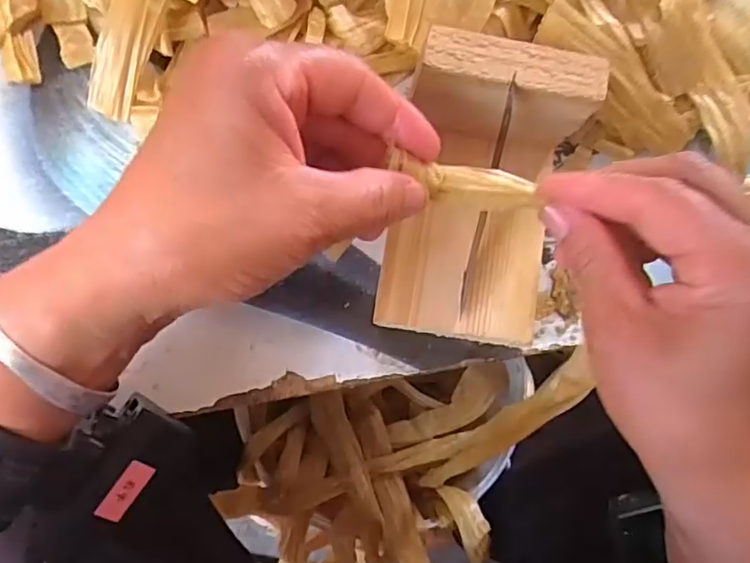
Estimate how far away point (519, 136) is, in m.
0.228
